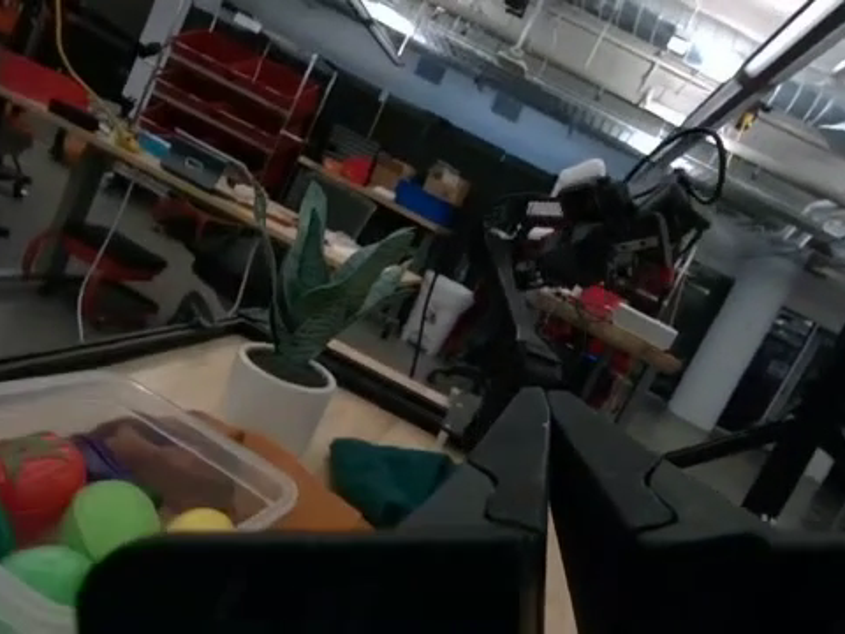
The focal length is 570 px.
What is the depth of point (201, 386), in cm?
59.3
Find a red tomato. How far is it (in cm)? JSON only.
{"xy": [30, 465], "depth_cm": 30.6}
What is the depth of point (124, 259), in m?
3.016
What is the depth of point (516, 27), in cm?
452.8
